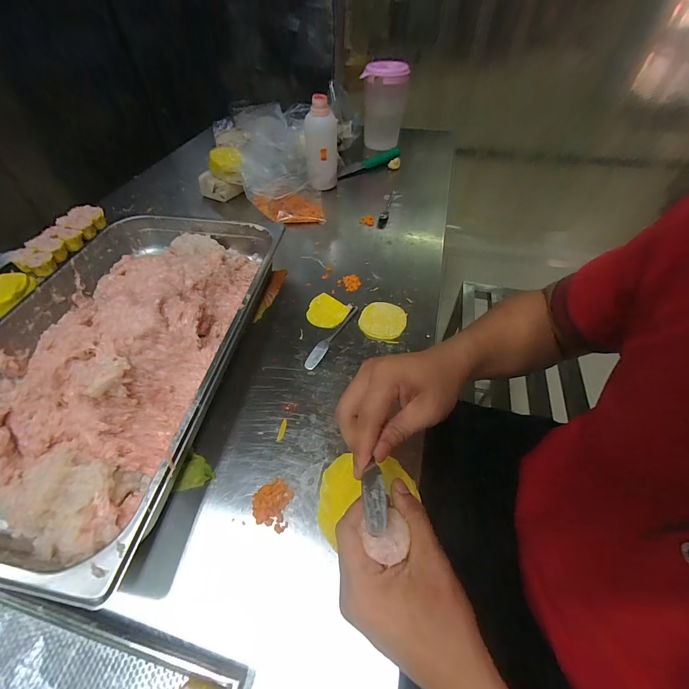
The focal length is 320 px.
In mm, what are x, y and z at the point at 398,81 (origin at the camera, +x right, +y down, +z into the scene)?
(137, -682, 831)

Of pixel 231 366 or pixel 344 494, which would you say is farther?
pixel 231 366

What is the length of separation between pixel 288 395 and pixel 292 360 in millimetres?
58

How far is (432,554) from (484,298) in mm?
795

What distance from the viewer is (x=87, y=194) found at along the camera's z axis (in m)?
1.145

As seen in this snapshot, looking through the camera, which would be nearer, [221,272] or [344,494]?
[344,494]

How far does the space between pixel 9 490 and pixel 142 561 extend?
0.166m

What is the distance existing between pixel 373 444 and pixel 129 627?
26.8 centimetres

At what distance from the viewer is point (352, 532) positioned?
0.236m

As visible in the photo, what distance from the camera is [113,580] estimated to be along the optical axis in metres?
0.242

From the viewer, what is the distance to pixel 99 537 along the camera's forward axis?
293 mm

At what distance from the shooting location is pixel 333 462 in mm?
370

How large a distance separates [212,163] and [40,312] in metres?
0.454

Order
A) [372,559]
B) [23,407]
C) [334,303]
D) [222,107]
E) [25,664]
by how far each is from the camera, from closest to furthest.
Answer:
[372,559], [25,664], [23,407], [334,303], [222,107]

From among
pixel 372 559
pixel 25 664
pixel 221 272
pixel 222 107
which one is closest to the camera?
pixel 372 559

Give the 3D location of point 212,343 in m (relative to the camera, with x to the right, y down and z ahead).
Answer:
(-0.170, -0.001, 0.405)

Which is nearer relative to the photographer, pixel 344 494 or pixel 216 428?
pixel 344 494

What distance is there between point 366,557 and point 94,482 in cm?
27.7

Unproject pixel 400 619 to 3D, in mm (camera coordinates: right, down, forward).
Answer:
(34, 170, 205)

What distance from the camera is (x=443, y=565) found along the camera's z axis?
0.225 m

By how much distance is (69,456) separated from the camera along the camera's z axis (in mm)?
331

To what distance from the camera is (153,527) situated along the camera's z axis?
32.7 centimetres

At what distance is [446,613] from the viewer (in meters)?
0.211
